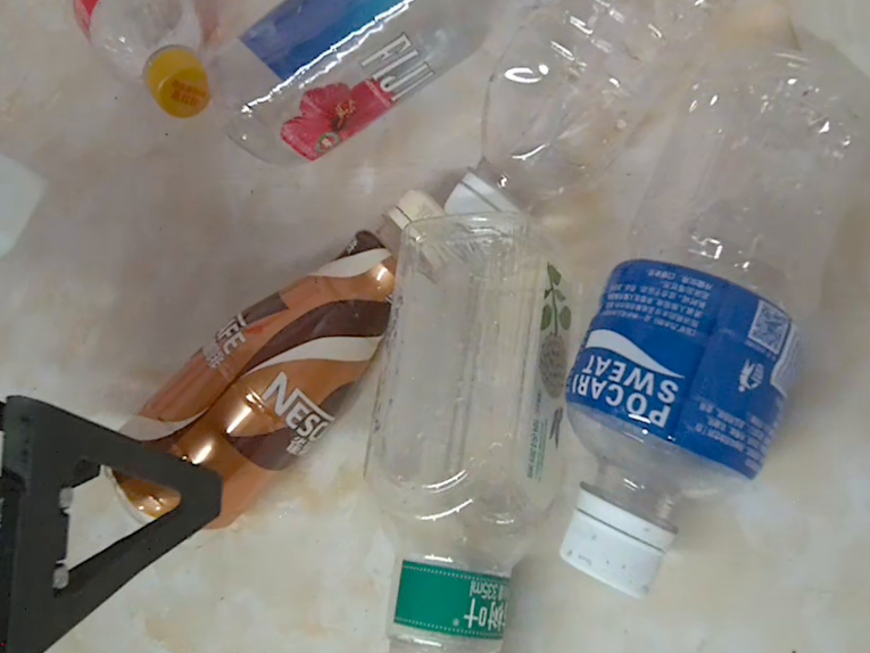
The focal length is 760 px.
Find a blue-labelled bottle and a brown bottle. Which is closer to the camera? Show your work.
Blue-labelled bottle: at (692, 345), depth ~ 22.1 cm
Brown bottle: at (259, 393), depth ~ 29.9 cm
Depths: 22.1 < 29.9
Closer: blue-labelled bottle
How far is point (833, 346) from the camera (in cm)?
26.3
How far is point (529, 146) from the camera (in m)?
0.314
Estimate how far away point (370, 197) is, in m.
0.374
